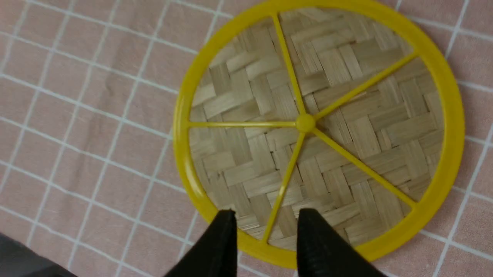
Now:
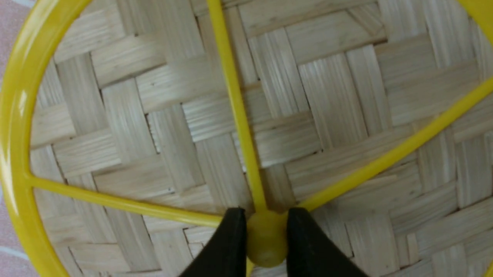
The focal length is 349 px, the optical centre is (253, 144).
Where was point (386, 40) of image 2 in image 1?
[355, 41]
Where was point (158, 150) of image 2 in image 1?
[254, 96]
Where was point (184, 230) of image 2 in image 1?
[265, 134]
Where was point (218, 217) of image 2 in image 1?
[282, 122]
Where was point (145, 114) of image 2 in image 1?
[249, 81]
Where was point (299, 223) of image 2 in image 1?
on the gripper
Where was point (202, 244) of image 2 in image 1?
[274, 140]
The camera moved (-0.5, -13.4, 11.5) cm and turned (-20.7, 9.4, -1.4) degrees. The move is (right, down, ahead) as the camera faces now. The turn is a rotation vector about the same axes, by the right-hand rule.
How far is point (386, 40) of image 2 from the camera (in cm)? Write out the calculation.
Match in image 1: (355, 41)
Lens distortion: small
With the camera's turn undone = (355, 41) rotated by (20.7, -9.4, 1.4) degrees = (313, -110)
Parallax in y = -110 − 40 = -150 px
Pixels from centre = -110 − 144 = -254 px
Depth = (focal length × move down − pixels from centre × move ahead) ÷ parallax = (349 × (-13.4) − (-254) × 11.5) ÷ (-150) = (-4676.6 − (-2921)) ÷ (-150) = -1755.6 ÷ (-150) = 11.7 cm
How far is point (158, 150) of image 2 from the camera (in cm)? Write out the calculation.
Match in image 1: (254, 96)
Lens distortion: small
With the camera's turn undone = (254, 96) rotated by (20.7, -9.4, 1.4) degrees = (195, -49)
Parallax in y = -49 − 150 = -199 px
Pixels from centre = -49 − 144 = -193 px
Depth = (focal length × move down − pixels from centre × move ahead) ÷ parallax = (349 × (-13.4) − (-193) × 11.5) ÷ (-199) = (-4676.6 − (-2219.5)) ÷ (-199) = -2457.1 ÷ (-199) = 12.3 cm
